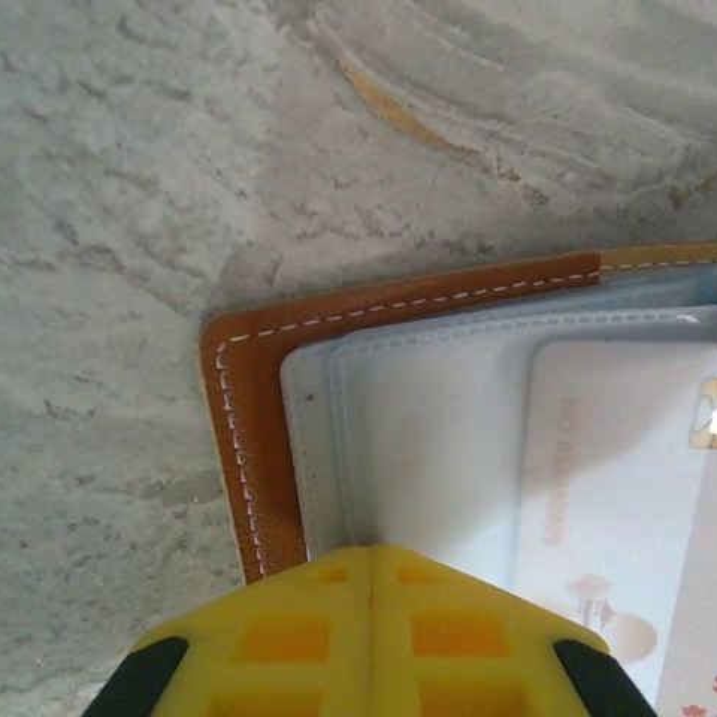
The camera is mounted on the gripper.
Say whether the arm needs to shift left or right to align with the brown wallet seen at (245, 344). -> Left.
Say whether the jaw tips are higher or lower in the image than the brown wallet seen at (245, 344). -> Lower.
